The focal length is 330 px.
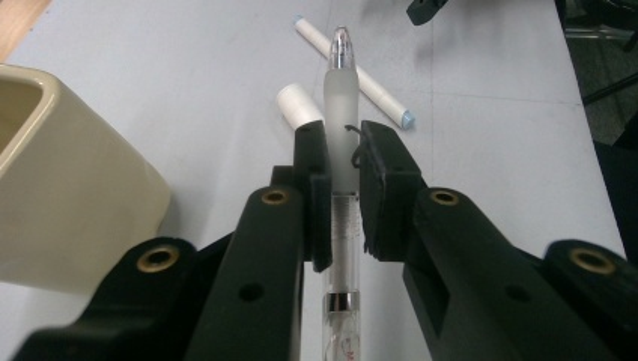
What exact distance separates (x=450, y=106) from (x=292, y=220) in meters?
0.210

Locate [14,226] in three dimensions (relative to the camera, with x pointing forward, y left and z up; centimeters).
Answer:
(12.0, 11.3, -1.7)

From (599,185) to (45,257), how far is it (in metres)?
0.304

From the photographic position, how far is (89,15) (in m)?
0.328

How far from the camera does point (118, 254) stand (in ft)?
0.579

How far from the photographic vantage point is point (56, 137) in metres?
0.131

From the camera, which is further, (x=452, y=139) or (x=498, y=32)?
(x=498, y=32)

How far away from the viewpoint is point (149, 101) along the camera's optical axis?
0.268 meters

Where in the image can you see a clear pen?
(342, 98)

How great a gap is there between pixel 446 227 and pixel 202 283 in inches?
2.08

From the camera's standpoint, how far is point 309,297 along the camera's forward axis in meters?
0.190

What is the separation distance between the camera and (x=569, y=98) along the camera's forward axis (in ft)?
0.785

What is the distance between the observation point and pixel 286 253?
0.064m

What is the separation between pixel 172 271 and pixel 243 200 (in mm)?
162

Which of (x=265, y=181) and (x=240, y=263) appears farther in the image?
(x=265, y=181)

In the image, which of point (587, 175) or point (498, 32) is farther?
point (498, 32)

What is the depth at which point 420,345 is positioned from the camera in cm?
17.4

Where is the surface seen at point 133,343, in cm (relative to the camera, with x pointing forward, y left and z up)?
(4.7, 2.7, -2.4)
